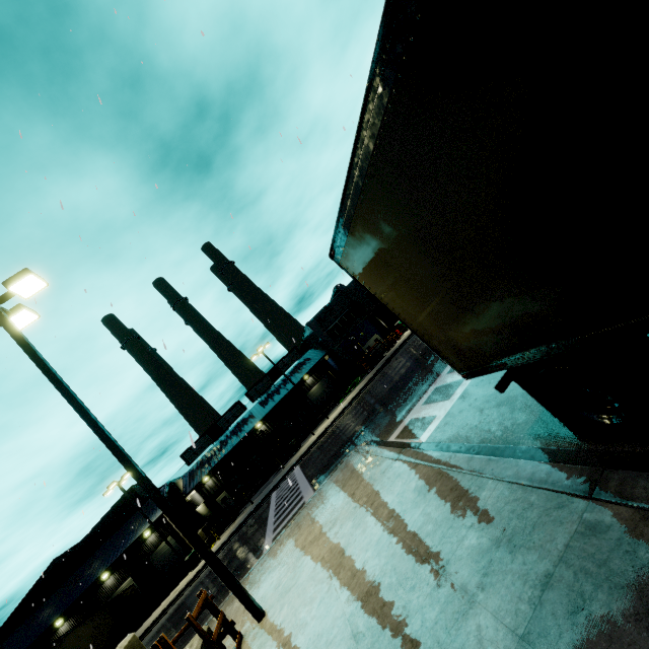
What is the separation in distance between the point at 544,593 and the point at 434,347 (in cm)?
294

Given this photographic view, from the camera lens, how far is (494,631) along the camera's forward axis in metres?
2.64

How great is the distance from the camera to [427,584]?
3.66 metres

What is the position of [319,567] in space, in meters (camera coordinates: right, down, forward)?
(-0.09, 4.81, 6.43)

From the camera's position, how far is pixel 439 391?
9945 millimetres

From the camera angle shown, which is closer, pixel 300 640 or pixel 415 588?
pixel 415 588

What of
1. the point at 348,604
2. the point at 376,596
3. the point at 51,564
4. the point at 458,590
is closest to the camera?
the point at 458,590

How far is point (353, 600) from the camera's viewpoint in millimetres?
4598

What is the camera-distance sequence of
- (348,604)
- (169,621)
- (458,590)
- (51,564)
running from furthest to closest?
1. (51,564)
2. (169,621)
3. (348,604)
4. (458,590)

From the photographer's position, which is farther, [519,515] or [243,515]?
[243,515]

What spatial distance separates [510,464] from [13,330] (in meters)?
10.8

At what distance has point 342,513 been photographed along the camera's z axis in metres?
7.78

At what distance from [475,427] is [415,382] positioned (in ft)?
25.0

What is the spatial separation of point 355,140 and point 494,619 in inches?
174

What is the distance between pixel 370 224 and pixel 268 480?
39610 mm

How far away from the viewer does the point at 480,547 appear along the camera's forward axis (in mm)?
3451

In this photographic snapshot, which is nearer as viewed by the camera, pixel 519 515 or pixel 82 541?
pixel 519 515

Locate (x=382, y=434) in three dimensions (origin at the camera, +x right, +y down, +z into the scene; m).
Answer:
(2.08, 3.93, 11.58)

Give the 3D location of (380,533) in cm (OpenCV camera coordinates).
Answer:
(95, 352, 545)

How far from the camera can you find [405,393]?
13742mm

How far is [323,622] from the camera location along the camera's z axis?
4.79m

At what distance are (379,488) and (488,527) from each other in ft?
12.4

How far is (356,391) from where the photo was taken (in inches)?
1196
